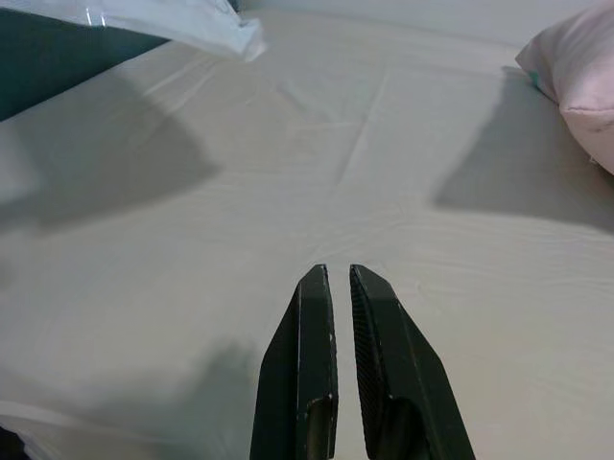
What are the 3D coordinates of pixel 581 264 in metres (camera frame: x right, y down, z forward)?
(0.196, 0.027, 0.277)

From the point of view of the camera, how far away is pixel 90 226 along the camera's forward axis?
309 mm

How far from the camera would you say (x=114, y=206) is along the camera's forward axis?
329mm

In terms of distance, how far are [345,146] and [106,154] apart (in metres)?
0.24

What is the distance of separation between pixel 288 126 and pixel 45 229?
0.851ft

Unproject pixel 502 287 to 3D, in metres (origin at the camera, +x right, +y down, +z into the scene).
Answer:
(0.131, 0.042, 0.261)

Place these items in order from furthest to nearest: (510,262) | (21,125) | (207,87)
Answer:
(207,87) → (21,125) → (510,262)

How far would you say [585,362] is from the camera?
0.22 metres

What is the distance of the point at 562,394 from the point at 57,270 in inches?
12.90

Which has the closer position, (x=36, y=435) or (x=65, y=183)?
(x=36, y=435)

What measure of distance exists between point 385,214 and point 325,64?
38.3 centimetres

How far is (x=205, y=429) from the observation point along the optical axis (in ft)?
0.66

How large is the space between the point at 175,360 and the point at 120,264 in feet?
0.31

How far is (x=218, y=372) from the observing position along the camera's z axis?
8.71 inches

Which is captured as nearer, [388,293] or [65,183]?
[388,293]

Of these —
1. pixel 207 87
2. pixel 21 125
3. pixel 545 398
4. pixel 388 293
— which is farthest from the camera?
pixel 207 87

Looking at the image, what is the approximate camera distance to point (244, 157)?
392mm

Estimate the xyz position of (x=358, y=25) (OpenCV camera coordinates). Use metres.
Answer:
(0.108, -0.430, 0.825)

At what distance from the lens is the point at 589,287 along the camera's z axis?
10.27 inches

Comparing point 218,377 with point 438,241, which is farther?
point 438,241

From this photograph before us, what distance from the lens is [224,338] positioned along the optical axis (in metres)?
0.24

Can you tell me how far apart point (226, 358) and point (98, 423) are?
7.3 cm

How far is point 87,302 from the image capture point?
0.26 meters
